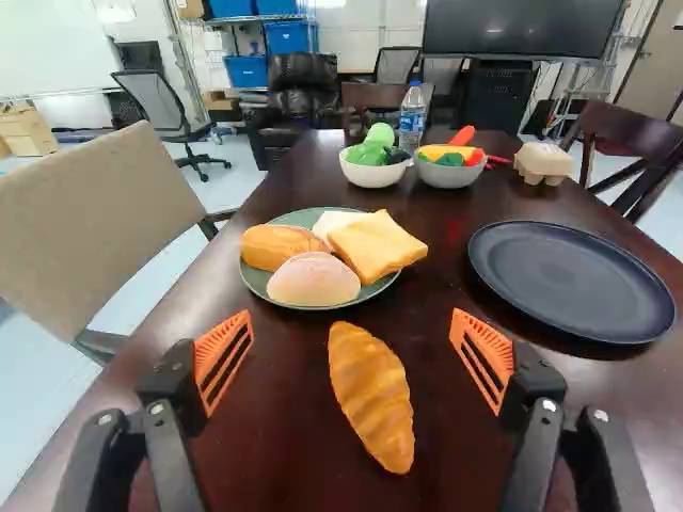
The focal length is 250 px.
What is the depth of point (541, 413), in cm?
10.1
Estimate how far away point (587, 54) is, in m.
2.301
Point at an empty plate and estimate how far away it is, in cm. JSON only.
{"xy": [571, 280], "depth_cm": 36.4}
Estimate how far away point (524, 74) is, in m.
2.537
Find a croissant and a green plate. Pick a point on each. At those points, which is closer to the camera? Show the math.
Croissant: at (372, 400), depth ≈ 20.6 cm
Green plate: at (301, 219), depth ≈ 48.3 cm
Depths: 20.6 < 48.3
Answer: croissant
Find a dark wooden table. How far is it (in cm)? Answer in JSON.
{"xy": [268, 432], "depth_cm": 22.2}
